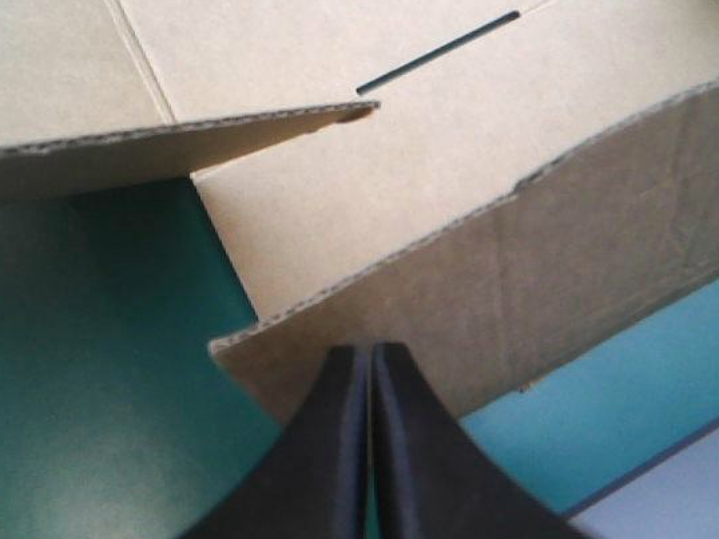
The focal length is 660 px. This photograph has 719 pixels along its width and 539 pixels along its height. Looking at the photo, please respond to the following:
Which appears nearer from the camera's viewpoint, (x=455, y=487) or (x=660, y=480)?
(x=455, y=487)

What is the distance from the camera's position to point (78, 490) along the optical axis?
0.199 meters

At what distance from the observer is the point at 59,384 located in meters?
0.203

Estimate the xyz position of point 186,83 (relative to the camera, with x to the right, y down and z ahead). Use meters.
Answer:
(-0.057, -0.062, 0.216)

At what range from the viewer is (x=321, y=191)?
8.23 inches

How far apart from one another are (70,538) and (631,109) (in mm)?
212

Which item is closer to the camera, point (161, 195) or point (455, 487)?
point (455, 487)

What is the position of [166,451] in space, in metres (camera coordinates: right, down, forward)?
(-0.056, 0.053, 0.199)

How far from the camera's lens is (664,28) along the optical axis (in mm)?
212

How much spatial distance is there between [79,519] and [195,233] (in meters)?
0.088

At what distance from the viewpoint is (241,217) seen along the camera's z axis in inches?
8.22

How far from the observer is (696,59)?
21.1 cm

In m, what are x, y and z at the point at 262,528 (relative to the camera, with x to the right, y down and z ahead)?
(-0.009, 0.025, 0.068)

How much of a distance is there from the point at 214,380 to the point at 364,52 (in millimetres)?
115

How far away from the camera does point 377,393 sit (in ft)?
0.327

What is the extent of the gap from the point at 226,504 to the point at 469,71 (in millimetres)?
174

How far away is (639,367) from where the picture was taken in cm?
19.7

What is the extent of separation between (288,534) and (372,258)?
0.468 feet

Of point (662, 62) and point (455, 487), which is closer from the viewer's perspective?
point (455, 487)

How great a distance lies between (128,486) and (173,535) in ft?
0.062

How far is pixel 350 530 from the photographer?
0.068 m
